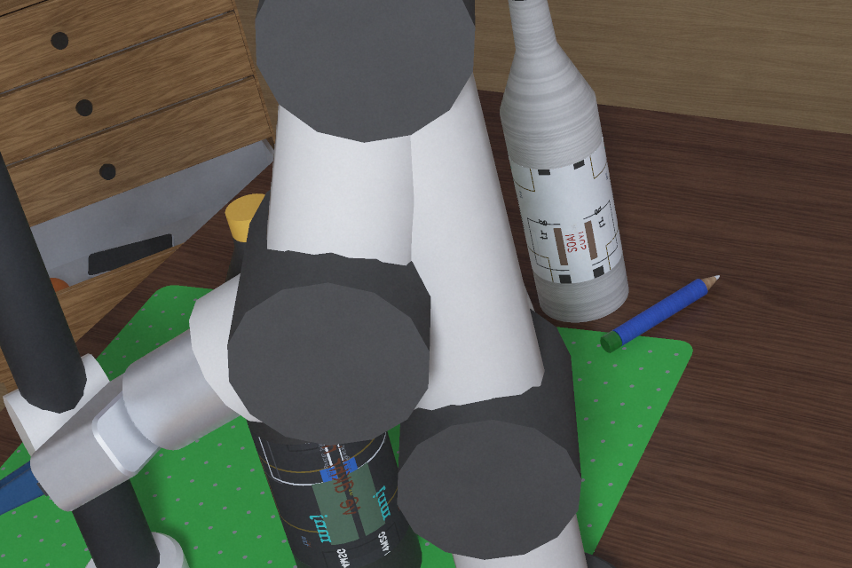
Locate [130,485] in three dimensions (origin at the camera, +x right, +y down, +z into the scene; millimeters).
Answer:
(-205, 140, 1194)

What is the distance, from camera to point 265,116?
2.921 m

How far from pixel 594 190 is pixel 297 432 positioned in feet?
1.680

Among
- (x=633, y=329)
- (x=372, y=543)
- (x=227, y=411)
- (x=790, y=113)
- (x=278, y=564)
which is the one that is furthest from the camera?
(x=790, y=113)

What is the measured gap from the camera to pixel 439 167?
87.5 cm

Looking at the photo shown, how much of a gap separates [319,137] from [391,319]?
98mm

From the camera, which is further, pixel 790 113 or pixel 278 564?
pixel 790 113

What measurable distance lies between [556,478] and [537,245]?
0.446 meters

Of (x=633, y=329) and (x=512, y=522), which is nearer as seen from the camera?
(x=512, y=522)

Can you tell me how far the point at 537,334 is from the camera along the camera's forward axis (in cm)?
102.3

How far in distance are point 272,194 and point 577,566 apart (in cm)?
32.6

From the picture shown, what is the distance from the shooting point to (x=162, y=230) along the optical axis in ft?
9.850

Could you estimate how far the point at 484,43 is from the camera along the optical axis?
3.615 meters

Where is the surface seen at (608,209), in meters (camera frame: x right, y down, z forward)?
(0.146, -0.059, 1.377)

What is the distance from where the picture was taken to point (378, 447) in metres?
1.148

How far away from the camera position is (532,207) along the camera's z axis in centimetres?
136.5

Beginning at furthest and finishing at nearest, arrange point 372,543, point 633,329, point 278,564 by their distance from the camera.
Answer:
point 633,329
point 278,564
point 372,543

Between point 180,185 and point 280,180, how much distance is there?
2141 mm

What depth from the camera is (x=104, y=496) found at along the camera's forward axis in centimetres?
117.1

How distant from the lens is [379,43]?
31.96 inches

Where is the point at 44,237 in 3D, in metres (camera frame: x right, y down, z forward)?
(-0.651, -0.080, 2.941)

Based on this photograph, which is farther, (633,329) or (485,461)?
(633,329)

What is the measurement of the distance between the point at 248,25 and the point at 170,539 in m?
2.796
